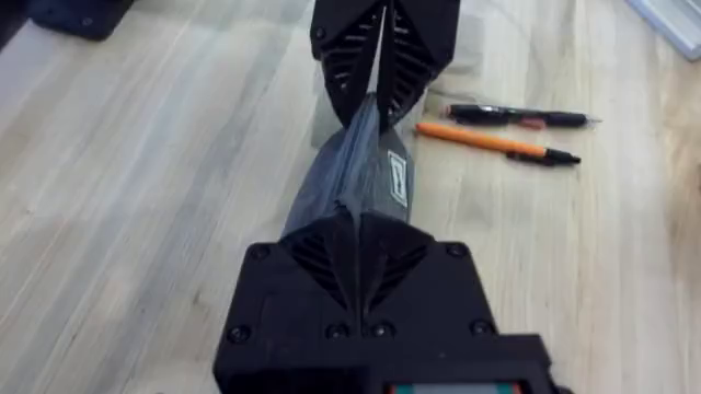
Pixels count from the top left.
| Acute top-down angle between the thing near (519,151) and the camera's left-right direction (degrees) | 12 |
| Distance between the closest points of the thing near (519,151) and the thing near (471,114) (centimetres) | 1.1 |
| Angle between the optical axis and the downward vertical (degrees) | 24 |
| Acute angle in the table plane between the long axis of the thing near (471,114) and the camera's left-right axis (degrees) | 2 |
